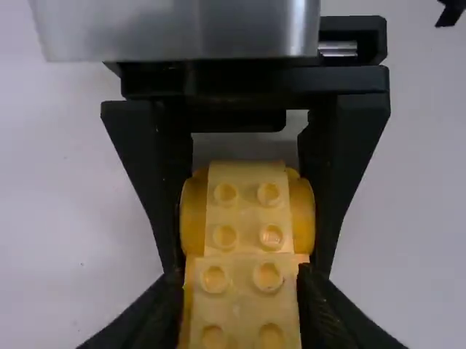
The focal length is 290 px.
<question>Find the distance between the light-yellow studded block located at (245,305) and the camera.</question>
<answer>8.3 cm</answer>
